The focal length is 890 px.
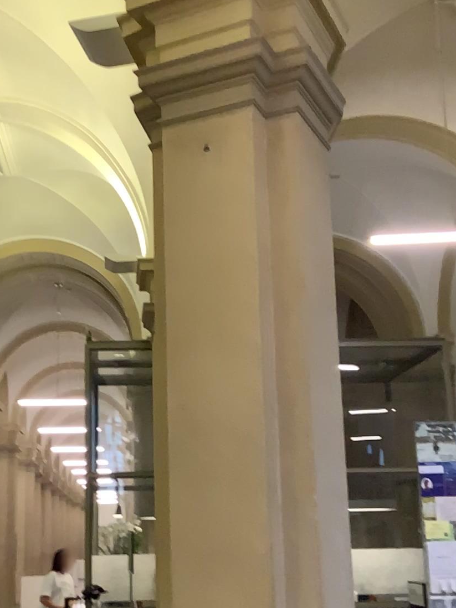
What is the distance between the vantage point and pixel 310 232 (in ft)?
16.5

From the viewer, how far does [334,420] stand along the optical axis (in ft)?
15.6

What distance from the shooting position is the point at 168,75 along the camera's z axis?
491cm

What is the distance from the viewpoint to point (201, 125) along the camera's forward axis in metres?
4.82

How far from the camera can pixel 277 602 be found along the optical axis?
4099 mm

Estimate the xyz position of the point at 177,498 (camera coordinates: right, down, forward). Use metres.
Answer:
(-0.26, 0.99, 4.45)

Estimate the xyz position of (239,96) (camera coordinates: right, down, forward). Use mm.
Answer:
(60, -1114, 4852)

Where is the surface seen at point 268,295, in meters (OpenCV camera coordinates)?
(0.21, -0.04, 4.59)

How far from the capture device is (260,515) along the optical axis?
421 centimetres

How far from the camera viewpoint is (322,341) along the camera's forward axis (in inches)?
190

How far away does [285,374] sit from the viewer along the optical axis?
460cm

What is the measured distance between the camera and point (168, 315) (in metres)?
4.73

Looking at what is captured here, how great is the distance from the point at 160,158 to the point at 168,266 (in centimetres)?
62
